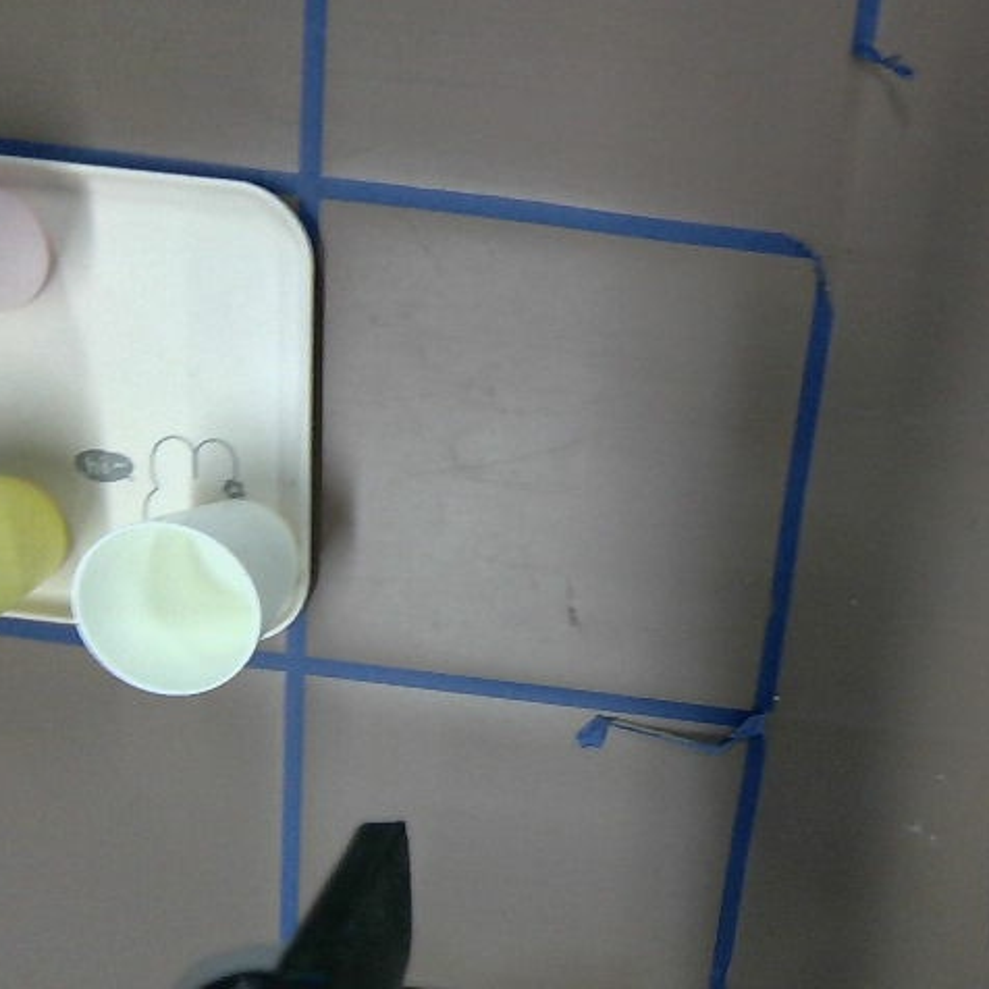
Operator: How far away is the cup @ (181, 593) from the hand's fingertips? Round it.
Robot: About 39 centimeters.
